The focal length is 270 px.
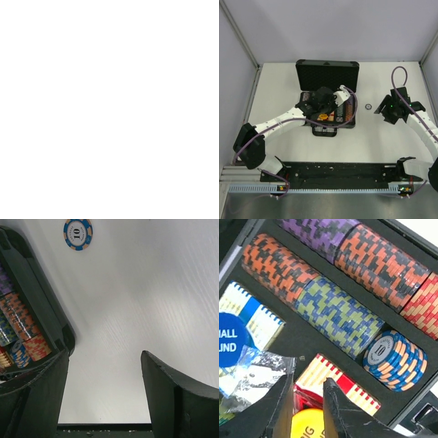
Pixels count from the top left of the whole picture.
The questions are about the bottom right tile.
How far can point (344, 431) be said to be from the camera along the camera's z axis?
0.07 meters

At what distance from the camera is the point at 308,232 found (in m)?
0.23

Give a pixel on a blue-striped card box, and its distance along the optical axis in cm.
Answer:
(249, 310), 24.1 cm

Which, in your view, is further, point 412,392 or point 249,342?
point 249,342

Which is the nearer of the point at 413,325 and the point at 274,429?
the point at 274,429

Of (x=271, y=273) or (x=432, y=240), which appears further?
(x=432, y=240)

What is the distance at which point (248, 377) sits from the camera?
23.4cm

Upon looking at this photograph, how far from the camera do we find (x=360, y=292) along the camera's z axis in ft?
0.75

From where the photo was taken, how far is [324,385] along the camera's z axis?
12.7cm

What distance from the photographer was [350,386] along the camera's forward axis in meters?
0.22

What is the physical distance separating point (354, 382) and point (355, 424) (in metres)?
0.14

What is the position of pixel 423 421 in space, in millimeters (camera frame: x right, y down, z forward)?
(77, 76, 222)

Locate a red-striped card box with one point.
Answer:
[346,387]

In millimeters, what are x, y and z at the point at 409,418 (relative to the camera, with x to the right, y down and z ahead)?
(65, 73, 219)

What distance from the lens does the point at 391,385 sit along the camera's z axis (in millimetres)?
213

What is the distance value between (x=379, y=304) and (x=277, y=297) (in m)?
0.09

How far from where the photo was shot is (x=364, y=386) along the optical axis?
22.3cm

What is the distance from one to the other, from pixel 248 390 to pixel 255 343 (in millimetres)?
43

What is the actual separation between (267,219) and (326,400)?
198 mm
